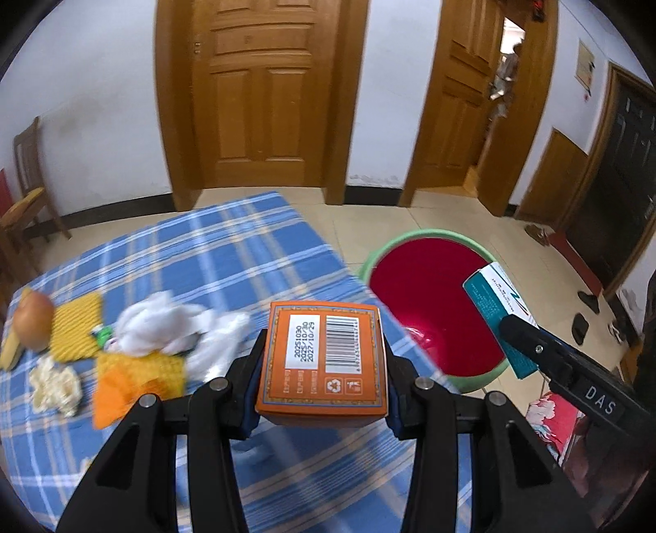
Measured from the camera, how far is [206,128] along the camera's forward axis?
1172 mm

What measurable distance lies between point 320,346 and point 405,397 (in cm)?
3.4

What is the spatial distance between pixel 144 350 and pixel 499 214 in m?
2.175

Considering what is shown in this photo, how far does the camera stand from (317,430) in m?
0.164

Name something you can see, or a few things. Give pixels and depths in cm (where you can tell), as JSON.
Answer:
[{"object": "orange carton", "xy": [324, 349], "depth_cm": 8.3}, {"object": "white plastered wall", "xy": [94, 103]}]

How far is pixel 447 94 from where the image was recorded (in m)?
1.199

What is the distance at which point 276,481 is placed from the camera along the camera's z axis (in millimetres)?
131

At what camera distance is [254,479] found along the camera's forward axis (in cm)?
13.0

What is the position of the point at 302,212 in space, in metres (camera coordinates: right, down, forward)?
(-0.120, -0.316, 1.337)

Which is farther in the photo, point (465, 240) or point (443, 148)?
point (443, 148)

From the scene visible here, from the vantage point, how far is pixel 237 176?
1430mm

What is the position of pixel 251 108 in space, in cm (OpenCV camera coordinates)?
(-40.5, -90.1, 113.7)

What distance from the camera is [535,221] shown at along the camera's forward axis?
1682mm

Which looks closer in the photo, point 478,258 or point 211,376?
point 211,376

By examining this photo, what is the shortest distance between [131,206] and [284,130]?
3.409 ft

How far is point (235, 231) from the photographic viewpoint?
0.320 meters

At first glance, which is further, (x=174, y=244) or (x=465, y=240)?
(x=465, y=240)

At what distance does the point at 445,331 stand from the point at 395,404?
47.8 centimetres
